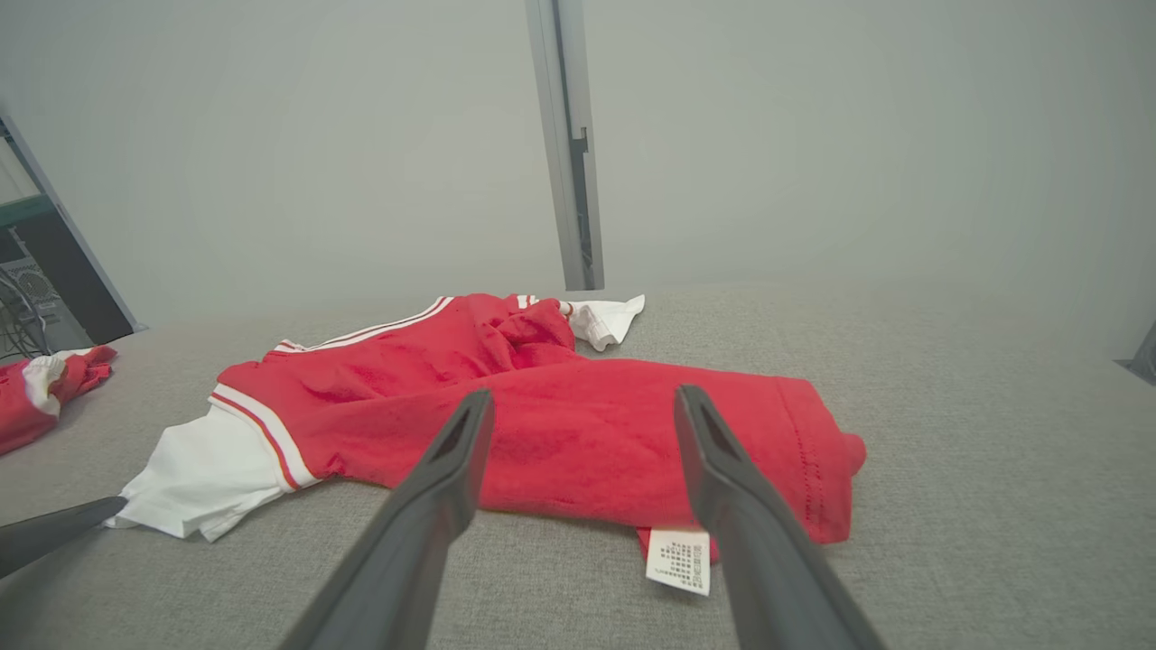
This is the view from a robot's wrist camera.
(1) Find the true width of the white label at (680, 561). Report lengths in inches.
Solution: approx. 1.0 inches
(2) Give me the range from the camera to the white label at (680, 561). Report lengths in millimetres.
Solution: approx. 184 millimetres
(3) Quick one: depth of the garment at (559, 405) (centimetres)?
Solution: approx. 24.0 centimetres
